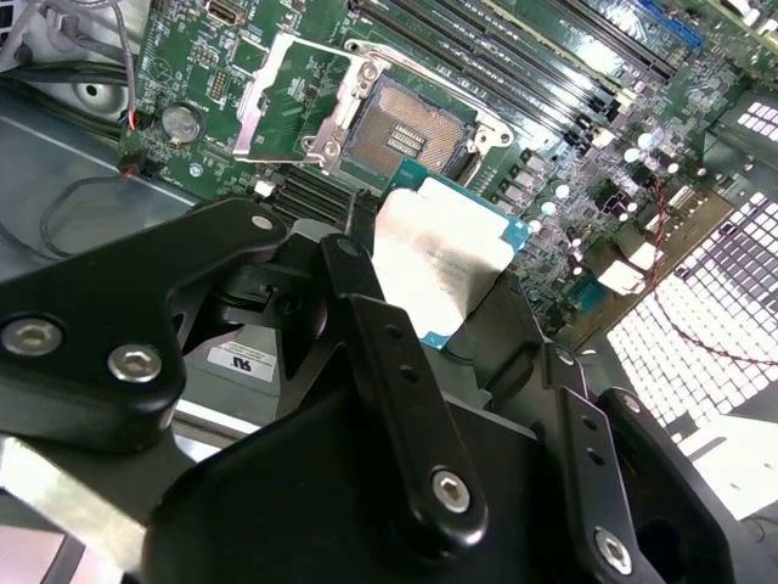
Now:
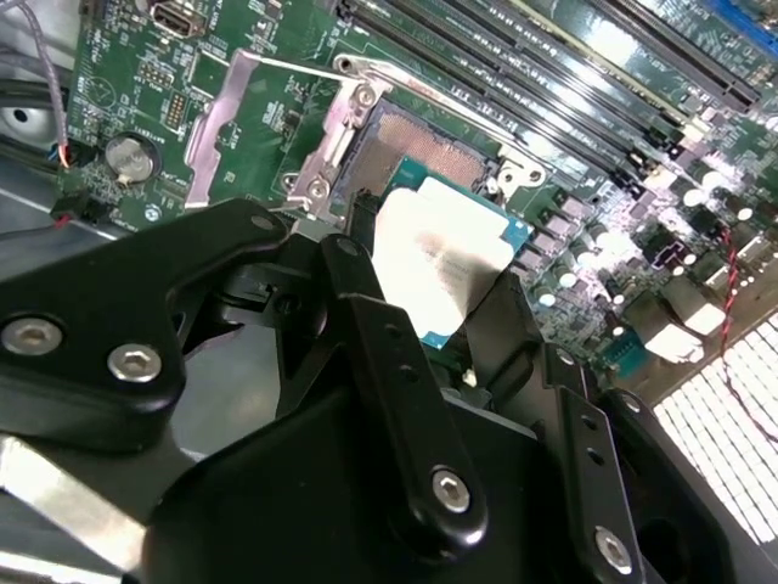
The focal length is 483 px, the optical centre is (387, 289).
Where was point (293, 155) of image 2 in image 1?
[311, 121]
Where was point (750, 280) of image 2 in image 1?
[681, 224]
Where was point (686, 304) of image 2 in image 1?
[631, 246]
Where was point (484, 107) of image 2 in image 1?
[463, 82]
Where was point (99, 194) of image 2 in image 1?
[152, 154]
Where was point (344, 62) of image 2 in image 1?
[353, 46]
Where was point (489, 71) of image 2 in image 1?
[466, 52]
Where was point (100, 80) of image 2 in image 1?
[160, 60]
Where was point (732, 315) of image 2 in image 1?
[666, 252]
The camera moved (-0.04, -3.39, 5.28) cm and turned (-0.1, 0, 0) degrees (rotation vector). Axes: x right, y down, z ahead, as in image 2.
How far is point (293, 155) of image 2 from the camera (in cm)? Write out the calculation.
In image 1: (311, 121)
Lens distortion: small
Without the rotation = (311, 121) rotated by (0.1, 0, 0) degrees = (311, 120)
Disparity in y = 120 − 155 = -35 px
Pixels from centre = 120 − 289 = -169 px
Depth = (focal length × move down − pixels from centre × move ahead) / disparity = (483 × (-3.39) − (-169) × 5.28) / (-35) = (-1637.37 − (-892.32)) / (-35) = -745.05 / (-35) = 21.3 cm
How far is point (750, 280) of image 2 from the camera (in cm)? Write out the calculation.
In image 1: (681, 224)
Lens distortion: small
Without the rotation = (681, 224) rotated by (0.1, 0, 0) degrees = (681, 223)
Disparity in x = 681 − 750 = -69 px
Pixels from centre = 681 − 387 = 294 px
Depth = (focal length × move right − pixels from centre × move ahead) / disparity = (483 × (-0.04) − 294 × 5.28) / (-69) = (-19.32 − 1552.32) / (-69) = -1571.64 / (-69) = 22.8 cm
